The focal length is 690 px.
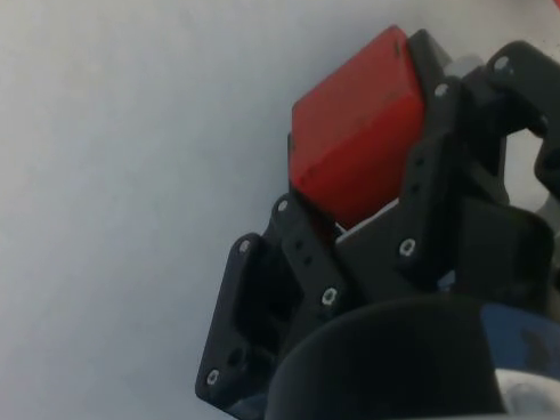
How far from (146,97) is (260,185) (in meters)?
0.071

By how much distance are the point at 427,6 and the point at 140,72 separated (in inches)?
5.11

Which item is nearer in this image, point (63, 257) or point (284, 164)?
point (284, 164)

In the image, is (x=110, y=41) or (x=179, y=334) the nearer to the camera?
(x=110, y=41)

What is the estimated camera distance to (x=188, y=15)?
299 millimetres

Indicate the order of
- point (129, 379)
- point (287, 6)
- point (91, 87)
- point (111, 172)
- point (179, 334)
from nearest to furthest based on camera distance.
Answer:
point (287, 6) < point (91, 87) < point (111, 172) < point (179, 334) < point (129, 379)

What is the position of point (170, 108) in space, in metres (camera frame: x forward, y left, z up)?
(0.328, 0.052, 0.048)

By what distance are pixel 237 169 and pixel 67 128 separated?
3.32 inches

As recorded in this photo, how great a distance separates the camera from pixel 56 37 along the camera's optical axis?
30.9 centimetres

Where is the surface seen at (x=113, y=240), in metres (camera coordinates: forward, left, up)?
(0.382, 0.091, -0.017)

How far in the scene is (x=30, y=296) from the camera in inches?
16.22

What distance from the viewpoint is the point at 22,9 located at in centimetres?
30.3

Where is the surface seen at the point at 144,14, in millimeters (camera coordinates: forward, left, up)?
(300, 58, 84)

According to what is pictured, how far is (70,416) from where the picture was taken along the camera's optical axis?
482 mm

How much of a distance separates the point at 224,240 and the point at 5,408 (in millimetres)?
222

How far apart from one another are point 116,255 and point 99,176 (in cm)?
5.4

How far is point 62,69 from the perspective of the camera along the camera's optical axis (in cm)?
31.9

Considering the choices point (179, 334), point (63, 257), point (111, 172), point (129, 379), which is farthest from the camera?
point (129, 379)

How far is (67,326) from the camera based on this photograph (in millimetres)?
427

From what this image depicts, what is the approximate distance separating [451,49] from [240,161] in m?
0.113

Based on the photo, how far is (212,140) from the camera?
338mm

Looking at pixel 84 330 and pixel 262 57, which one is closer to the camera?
pixel 262 57

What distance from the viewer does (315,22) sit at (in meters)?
0.297
